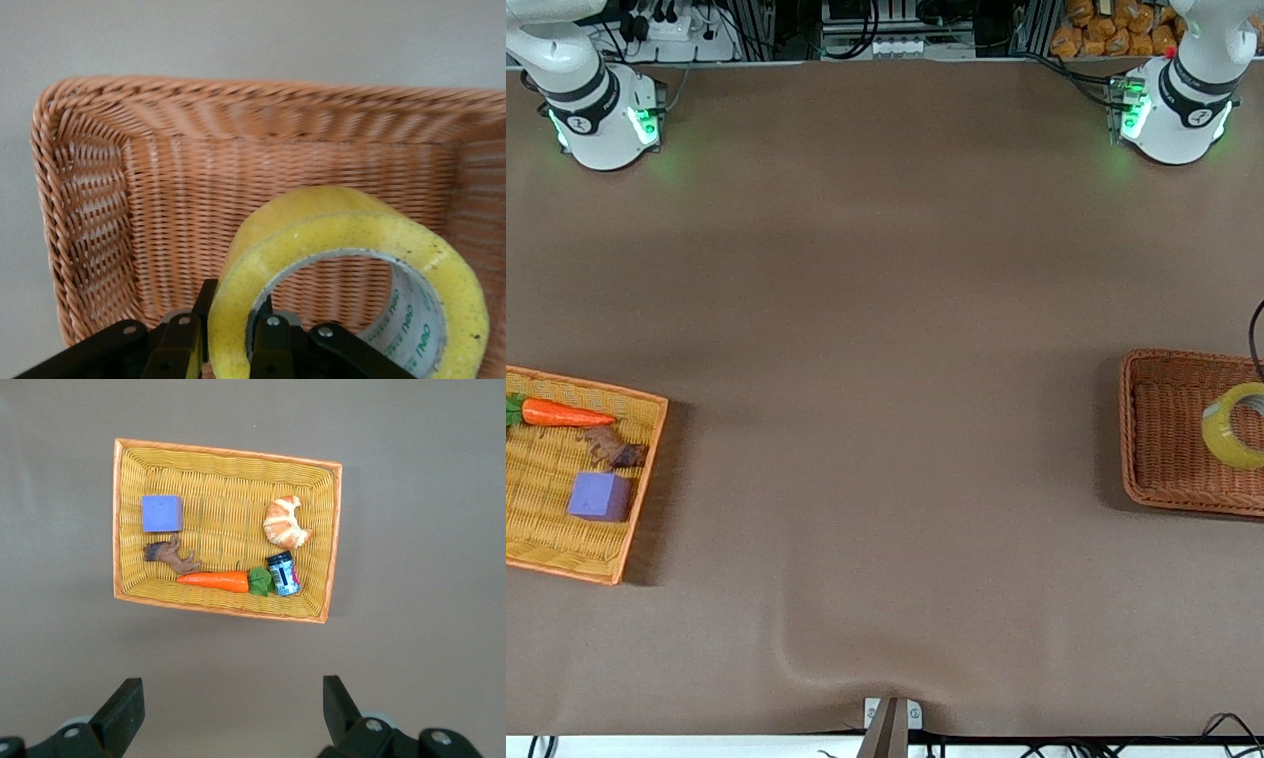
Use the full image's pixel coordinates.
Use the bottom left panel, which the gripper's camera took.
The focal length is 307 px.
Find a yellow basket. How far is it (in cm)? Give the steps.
Location: (119, 521)
Edges: (113, 520), (337, 543)
Size in the image = √((337 - 113)² + (543 - 520)²) = 225 px
Actual size ≈ 39.7 cm
Depth = focal length × actual size / size in the image = 307 × 39.7 / 225 = 54.2 cm
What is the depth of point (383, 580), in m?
0.61
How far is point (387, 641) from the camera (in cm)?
62.2
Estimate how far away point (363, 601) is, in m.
0.61
